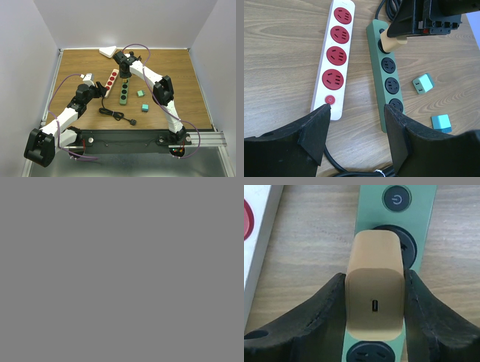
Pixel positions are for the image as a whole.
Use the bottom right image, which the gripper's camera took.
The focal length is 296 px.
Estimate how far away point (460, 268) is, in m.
0.23
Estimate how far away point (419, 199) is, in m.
0.18
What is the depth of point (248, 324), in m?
0.24
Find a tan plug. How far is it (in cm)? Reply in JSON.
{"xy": [377, 264], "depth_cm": 13.5}
